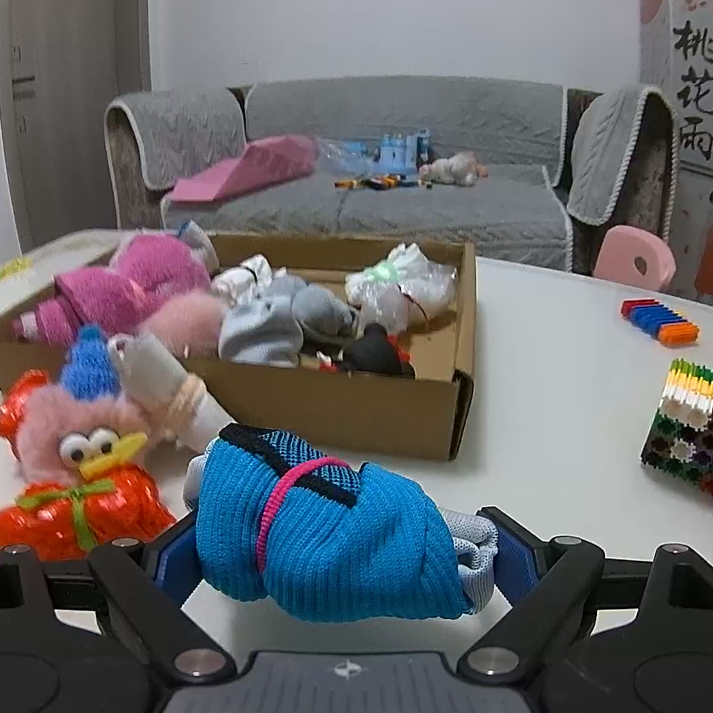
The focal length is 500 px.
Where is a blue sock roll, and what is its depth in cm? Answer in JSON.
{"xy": [322, 534], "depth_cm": 11.2}
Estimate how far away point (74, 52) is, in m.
1.416
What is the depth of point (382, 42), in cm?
144.9
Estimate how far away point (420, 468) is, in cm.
23.8
